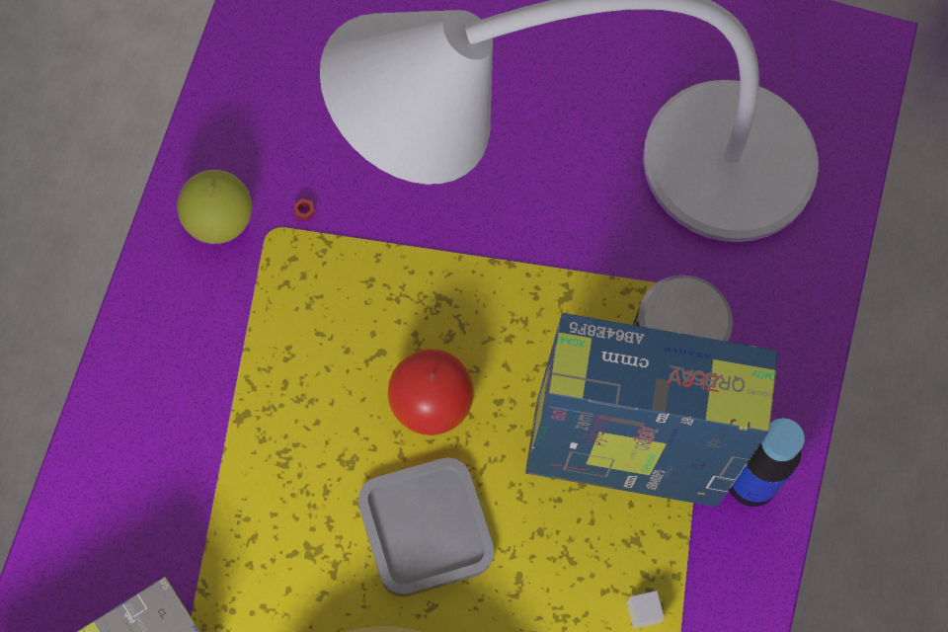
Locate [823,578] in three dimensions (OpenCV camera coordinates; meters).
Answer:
(0.431, 0.324, 2.283)

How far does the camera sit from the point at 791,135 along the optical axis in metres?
1.605

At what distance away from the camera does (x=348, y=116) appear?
51.77 inches

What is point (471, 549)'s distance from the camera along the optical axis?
1.472 metres

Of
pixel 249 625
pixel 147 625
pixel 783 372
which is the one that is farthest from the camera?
pixel 783 372

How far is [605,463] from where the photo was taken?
4.721 feet

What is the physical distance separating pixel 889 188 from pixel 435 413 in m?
1.205

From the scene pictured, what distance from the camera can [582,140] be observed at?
1.612 metres

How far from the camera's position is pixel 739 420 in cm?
130.9

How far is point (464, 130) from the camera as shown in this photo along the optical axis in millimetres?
1328

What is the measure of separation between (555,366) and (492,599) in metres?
0.242

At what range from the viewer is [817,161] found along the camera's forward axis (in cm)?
160.3

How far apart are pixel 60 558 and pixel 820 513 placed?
3.758 feet

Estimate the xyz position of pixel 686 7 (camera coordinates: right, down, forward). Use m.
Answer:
(0.151, -0.219, 1.313)

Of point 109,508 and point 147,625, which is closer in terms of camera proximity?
point 147,625

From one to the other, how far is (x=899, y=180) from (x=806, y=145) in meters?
0.926

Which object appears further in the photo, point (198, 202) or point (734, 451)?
point (198, 202)
